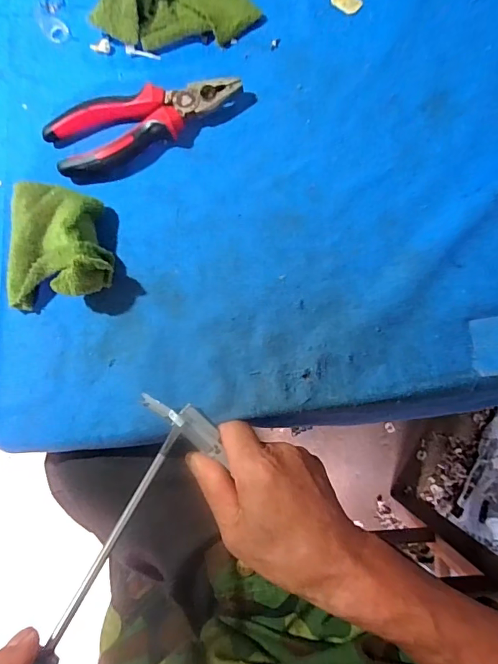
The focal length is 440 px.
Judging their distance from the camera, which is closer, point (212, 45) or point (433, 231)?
point (433, 231)

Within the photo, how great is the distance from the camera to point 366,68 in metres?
0.37

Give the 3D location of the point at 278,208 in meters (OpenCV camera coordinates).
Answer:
(0.023, -0.098, 0.356)

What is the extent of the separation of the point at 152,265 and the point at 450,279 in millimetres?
227

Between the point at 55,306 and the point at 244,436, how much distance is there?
7.27 inches

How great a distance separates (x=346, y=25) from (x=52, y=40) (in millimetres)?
252

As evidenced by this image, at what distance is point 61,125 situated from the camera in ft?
1.17

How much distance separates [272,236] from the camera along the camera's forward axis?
13.91 inches

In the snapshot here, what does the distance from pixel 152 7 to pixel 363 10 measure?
6.89 inches

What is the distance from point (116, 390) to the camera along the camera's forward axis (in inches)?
13.36

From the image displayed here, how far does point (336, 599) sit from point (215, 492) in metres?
0.10

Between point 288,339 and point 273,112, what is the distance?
7.34 inches

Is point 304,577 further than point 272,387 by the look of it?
No

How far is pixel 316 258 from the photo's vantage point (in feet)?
1.14

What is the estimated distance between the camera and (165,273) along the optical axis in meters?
0.35

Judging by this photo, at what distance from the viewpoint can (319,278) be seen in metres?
0.34

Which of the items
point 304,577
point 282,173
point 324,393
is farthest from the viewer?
point 282,173

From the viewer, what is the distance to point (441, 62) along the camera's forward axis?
366 mm

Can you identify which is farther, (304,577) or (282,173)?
(282,173)

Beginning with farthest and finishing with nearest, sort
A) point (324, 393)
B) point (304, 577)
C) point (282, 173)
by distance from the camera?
point (282, 173) > point (324, 393) > point (304, 577)

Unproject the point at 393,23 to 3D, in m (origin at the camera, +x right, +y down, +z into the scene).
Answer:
(0.118, -0.253, 0.372)

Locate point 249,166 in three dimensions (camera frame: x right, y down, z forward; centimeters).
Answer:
(0.0, -13.4, 36.1)

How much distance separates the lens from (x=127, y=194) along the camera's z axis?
0.36 metres
